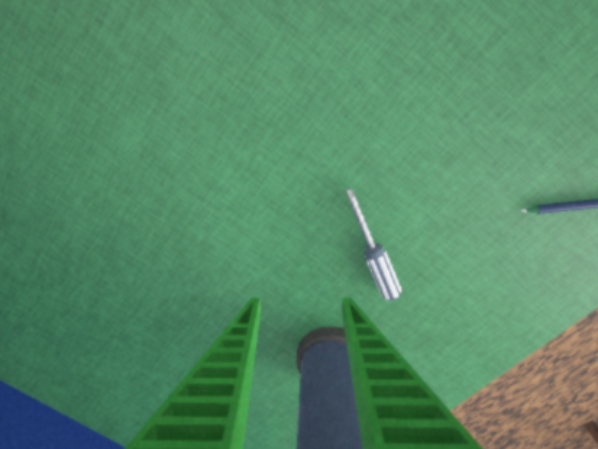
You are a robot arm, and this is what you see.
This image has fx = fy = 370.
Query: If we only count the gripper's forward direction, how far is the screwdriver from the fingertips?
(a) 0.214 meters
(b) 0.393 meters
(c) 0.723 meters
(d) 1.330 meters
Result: a
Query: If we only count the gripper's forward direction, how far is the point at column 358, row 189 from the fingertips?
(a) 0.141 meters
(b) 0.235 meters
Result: b
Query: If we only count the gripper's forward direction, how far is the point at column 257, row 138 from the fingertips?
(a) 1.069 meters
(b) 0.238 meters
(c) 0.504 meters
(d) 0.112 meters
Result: b
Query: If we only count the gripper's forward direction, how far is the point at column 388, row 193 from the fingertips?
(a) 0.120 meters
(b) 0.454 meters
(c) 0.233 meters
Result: c
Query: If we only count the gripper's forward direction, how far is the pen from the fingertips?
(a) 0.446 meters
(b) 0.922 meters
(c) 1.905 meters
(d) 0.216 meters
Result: d
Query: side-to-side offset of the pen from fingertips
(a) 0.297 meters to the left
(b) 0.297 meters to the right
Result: b
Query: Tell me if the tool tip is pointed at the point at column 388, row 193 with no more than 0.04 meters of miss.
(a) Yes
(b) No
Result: b
